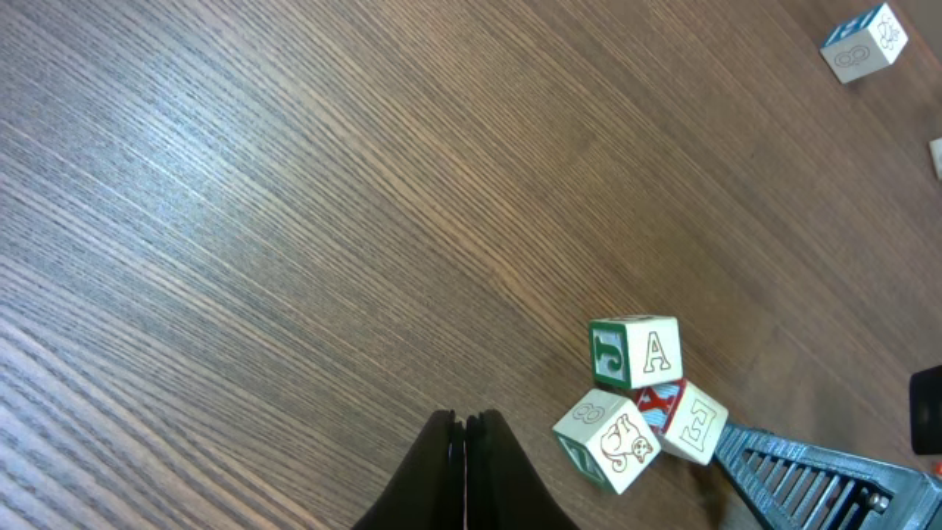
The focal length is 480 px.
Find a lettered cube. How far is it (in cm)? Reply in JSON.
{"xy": [636, 340], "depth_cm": 21.5}
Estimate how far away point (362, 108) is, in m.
0.21
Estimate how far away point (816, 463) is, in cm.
20.7
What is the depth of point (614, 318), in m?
0.24
